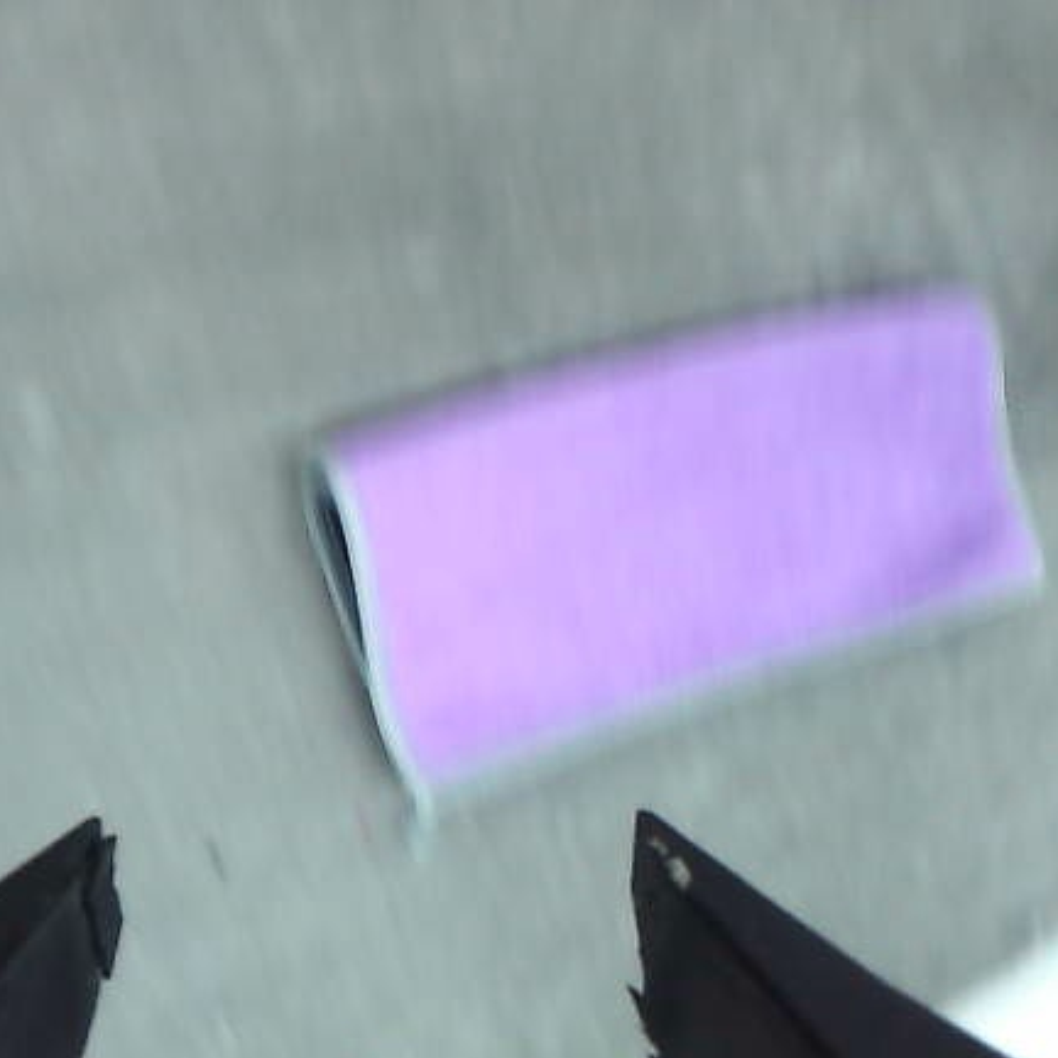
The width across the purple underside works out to 11 cm.
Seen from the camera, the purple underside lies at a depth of 35 cm.
